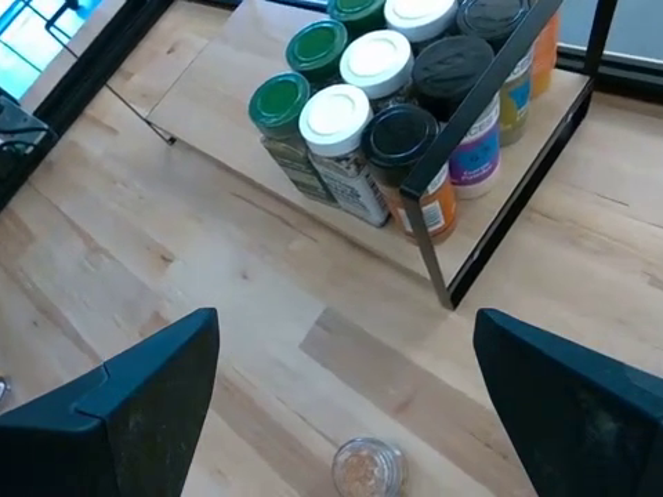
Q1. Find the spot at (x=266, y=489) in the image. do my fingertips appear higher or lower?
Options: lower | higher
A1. higher

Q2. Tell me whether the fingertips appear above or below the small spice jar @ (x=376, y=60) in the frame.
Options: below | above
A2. below

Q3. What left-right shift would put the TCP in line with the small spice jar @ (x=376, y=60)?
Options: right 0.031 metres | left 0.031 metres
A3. right 0.031 metres

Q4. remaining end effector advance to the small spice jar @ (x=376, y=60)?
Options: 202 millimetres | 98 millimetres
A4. 202 millimetres

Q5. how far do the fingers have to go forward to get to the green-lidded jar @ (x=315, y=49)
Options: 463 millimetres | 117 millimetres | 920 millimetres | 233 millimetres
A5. 233 millimetres

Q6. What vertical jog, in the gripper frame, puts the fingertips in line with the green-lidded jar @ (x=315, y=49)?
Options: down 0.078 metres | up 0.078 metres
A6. up 0.078 metres

